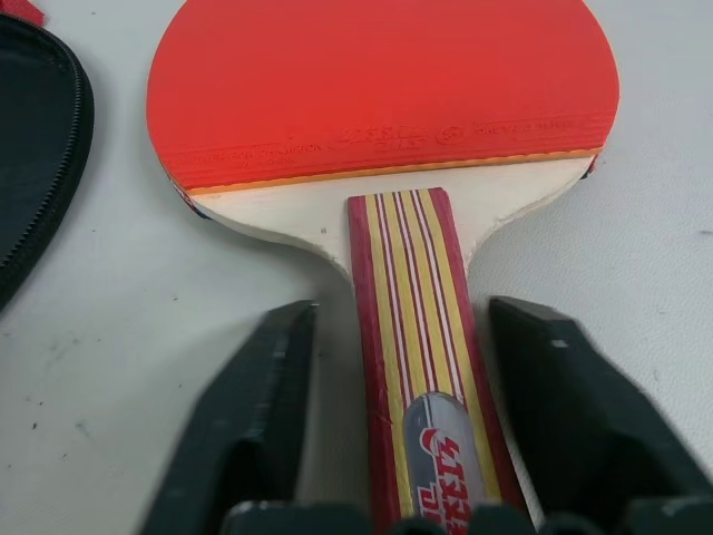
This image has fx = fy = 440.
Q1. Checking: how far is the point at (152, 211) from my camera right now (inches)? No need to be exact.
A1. 5

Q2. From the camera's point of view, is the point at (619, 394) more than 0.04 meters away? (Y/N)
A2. Y

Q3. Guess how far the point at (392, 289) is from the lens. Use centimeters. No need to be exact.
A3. 9

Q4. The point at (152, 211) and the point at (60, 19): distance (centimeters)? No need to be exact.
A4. 11

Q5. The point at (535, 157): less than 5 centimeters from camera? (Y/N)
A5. N

